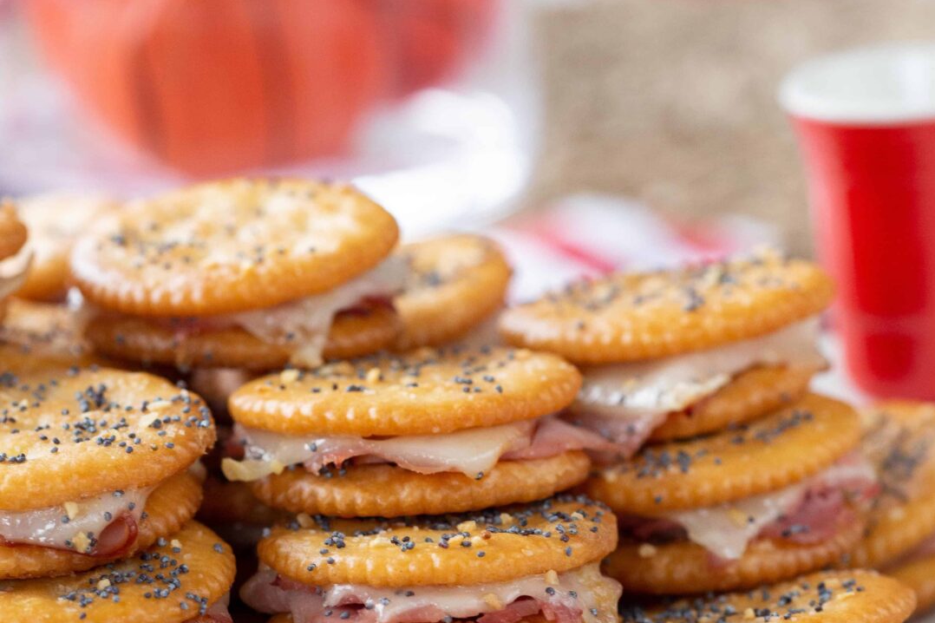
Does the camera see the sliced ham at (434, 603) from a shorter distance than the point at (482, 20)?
yes

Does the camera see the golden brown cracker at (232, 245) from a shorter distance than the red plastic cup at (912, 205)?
yes

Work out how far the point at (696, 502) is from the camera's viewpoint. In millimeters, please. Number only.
397

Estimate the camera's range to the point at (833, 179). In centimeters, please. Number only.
48.7

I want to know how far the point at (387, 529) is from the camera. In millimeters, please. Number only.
378

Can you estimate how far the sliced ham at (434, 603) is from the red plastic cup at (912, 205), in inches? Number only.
5.6

